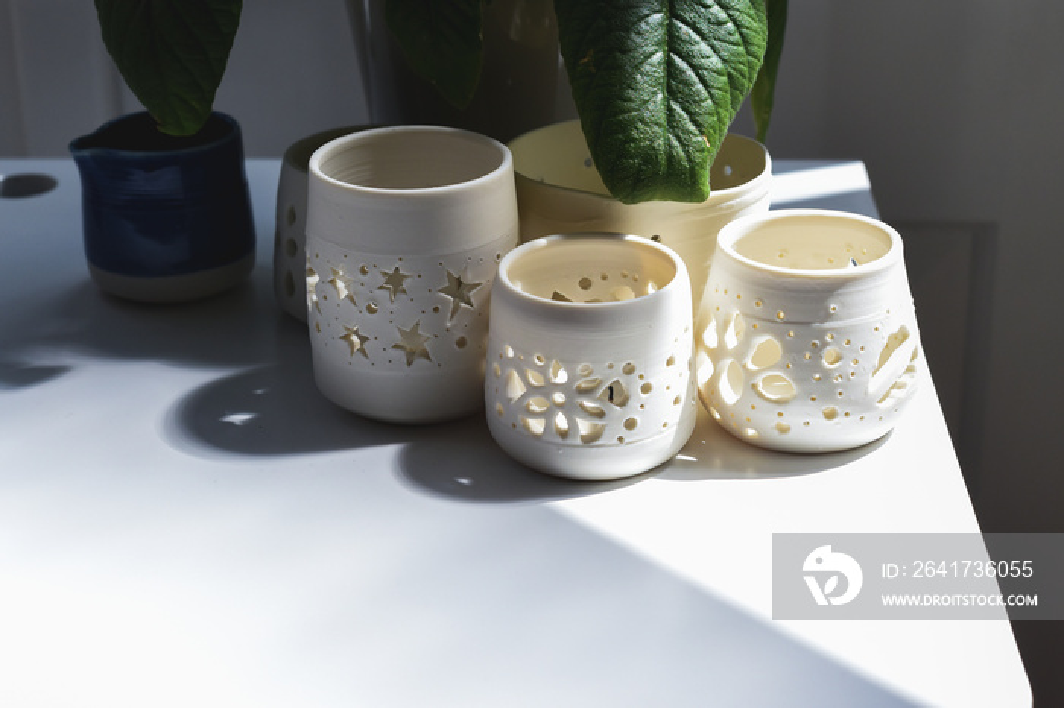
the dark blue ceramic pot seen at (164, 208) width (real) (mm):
80
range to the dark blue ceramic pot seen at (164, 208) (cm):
80
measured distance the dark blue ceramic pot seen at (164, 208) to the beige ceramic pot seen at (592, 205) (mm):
204
